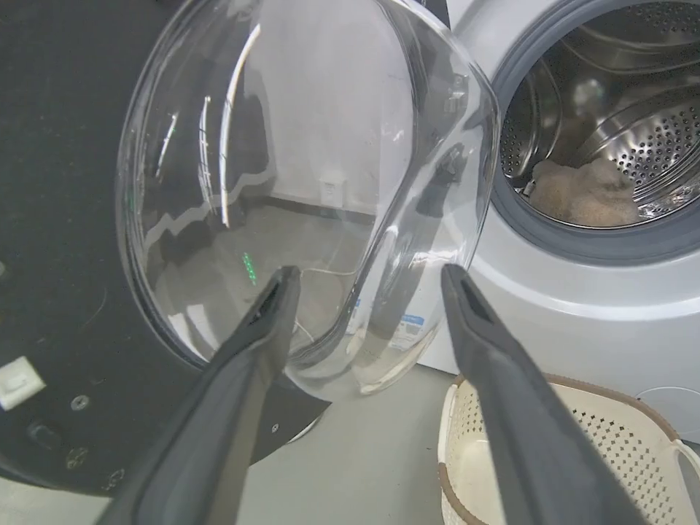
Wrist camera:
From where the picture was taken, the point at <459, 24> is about three hundred eighty-seven millimetres away.
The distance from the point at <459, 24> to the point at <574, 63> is four hundred thirty-four millimetres.
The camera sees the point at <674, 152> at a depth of six hundred twenty-six millimetres.
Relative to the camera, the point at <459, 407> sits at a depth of five hundred thirty-eight millimetres.
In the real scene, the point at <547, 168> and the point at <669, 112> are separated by two hundred forty millimetres, point to point.
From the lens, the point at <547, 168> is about seven hundred twenty millimetres away.
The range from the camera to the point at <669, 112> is six hundred fourteen millimetres.
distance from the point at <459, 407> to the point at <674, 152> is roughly six hundred forty-four millimetres
